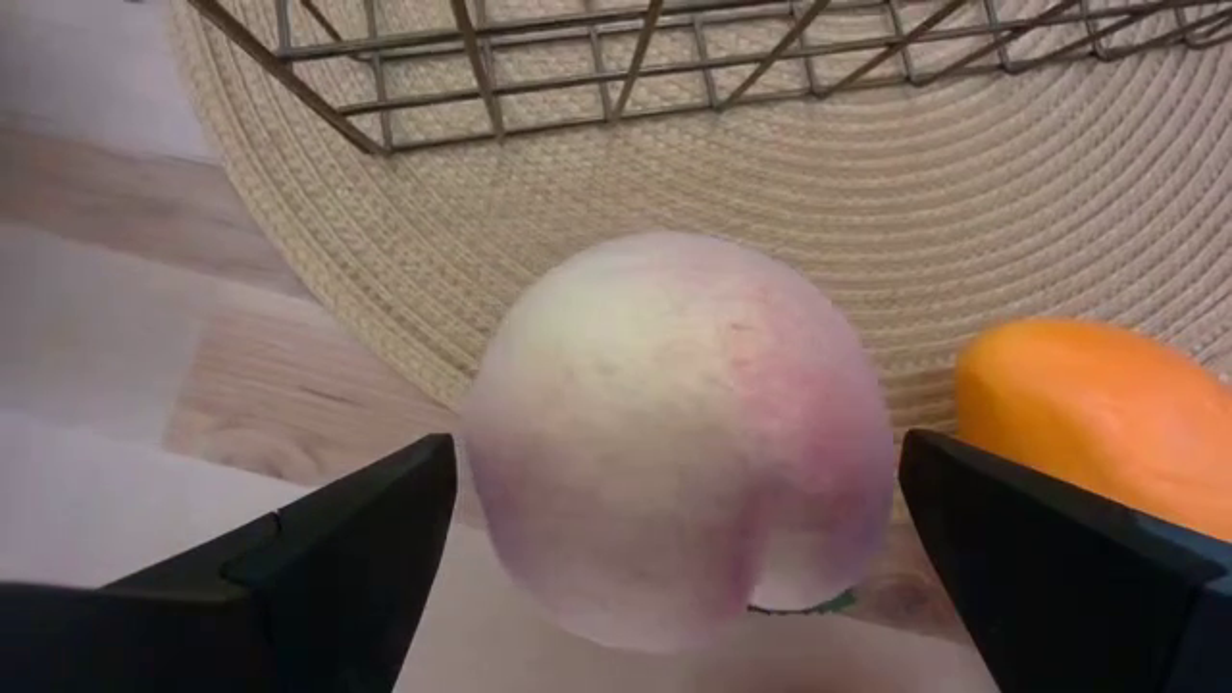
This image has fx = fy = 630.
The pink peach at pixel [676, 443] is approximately 7.3 centimetres in width.
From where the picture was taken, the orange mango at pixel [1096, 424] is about 11.4 centimetres away.
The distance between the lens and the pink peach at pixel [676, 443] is 9.6 centimetres.
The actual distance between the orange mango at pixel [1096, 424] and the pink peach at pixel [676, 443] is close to 8.1 centimetres.
